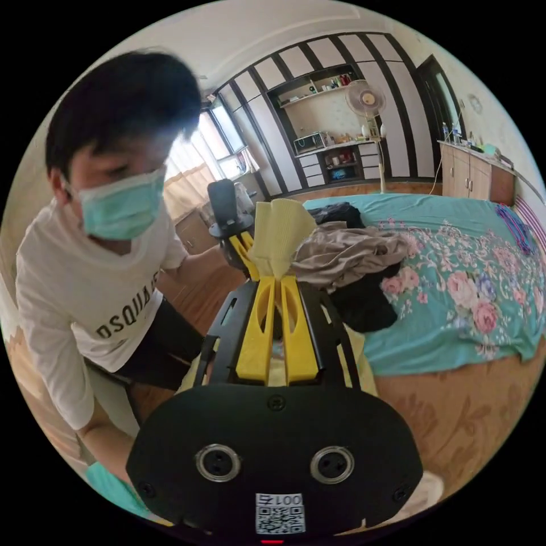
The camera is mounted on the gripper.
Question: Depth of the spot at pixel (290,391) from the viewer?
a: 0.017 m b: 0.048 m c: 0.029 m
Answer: b

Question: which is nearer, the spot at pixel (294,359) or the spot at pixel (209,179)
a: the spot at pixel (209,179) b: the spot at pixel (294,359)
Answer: b

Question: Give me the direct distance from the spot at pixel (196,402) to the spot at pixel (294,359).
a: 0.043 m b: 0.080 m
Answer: a

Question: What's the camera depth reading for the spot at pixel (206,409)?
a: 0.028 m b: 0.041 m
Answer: b

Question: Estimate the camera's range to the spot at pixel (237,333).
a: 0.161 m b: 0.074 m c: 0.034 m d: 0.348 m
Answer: b

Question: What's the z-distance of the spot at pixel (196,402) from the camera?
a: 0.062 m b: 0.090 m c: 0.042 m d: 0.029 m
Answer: c

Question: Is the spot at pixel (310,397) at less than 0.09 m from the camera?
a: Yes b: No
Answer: a

